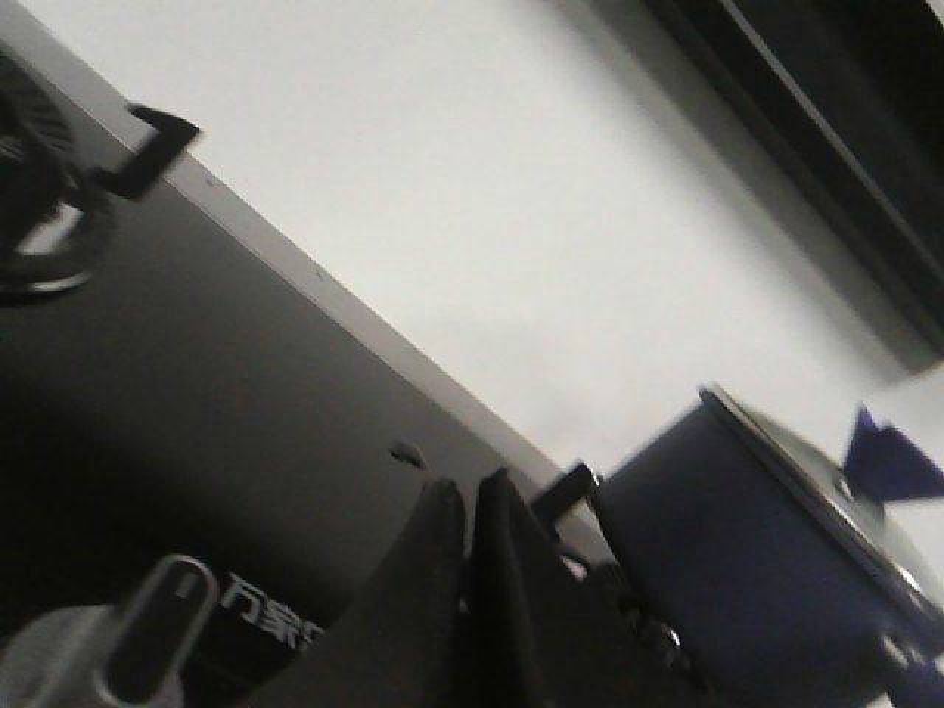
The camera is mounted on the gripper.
Input: How far is the lid knob seen at 887,468 displaced sideways from the gripper fingers? (Unit: millimetres) A rough figure will do. Tell me briefly.
Output: Estimate: 197 mm right.
Input: How far is the lid knob seen at 887,468 in front of your fingers, counting only the direction they point? (Unit: millimetres) A rough figure will do. Tell me briefly.
Output: Roughly 199 mm ahead of the tips.
